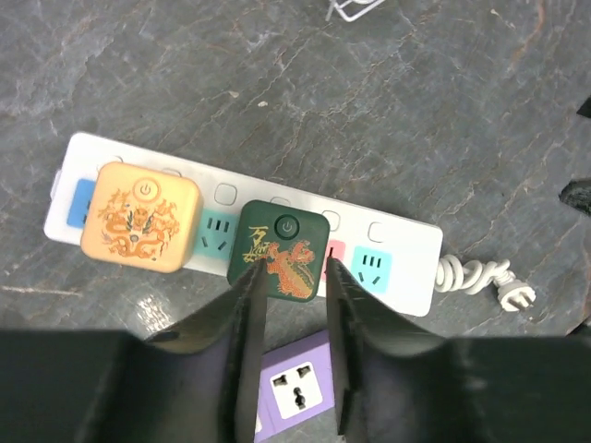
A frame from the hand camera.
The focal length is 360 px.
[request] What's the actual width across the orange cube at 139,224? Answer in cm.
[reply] ~5.8 cm
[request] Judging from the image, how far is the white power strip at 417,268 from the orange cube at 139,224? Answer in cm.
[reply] ~21.6 cm
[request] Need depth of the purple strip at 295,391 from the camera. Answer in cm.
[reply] ~27.2 cm
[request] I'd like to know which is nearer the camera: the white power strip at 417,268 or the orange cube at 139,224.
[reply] The orange cube
